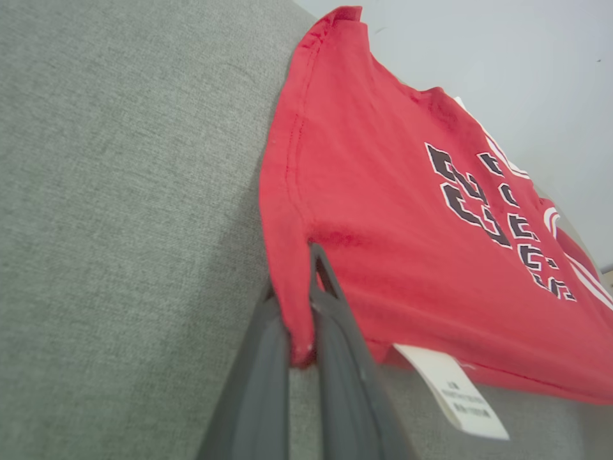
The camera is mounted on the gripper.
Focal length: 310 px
Q1. How far is the point at <182, 93> beyond the point at <18, 387> as seen from the camera? I need it in millimeters.
A1. It's 75mm deeper.

Q2. Please report the distance between the lens and the point at <414, 106>. I need it in millimeters.
A2. About 313mm.

Q3. please estimate depth for the point at <253, 145>
I need it in millimeters.
A3. Around 165mm.

Q4. Any idea how far the point at <599, 242> is from the point at <253, 145>? I need it in millimeters.
A4. 1320mm or so.

